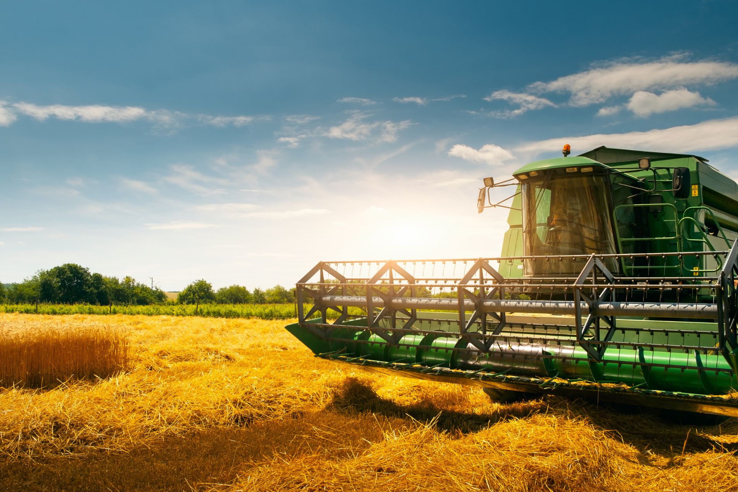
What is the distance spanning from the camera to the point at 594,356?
4347 mm

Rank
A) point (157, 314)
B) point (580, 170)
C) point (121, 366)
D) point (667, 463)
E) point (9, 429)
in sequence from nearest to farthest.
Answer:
point (667, 463) → point (9, 429) → point (580, 170) → point (121, 366) → point (157, 314)

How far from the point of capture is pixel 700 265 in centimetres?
628

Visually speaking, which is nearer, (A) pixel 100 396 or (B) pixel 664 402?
(B) pixel 664 402

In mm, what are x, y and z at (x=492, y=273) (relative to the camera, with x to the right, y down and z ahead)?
(1299, 293, 5268)

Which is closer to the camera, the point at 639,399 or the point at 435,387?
the point at 639,399

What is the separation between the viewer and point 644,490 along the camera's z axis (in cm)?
348

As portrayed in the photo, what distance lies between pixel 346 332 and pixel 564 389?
2544 mm

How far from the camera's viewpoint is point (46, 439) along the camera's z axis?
485 cm

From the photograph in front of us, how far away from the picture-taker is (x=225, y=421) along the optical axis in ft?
17.8

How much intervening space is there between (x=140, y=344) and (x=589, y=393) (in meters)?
10.5

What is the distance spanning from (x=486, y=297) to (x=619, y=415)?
172 cm

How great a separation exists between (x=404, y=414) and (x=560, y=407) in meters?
1.64

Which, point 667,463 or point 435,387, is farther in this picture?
point 435,387

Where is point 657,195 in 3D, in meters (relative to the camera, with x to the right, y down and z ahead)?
(3.86, -0.66, 6.75)

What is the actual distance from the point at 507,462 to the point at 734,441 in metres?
2.41

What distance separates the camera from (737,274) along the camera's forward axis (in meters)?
4.10

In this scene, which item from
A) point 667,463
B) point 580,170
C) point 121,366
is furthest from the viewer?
point 121,366

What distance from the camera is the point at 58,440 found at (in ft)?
15.9

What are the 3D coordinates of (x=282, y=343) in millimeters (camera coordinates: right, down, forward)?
(-2251, 2541, 12853)

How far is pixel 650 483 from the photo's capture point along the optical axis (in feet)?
11.9

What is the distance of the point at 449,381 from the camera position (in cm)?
520

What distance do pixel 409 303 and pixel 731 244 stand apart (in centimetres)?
538
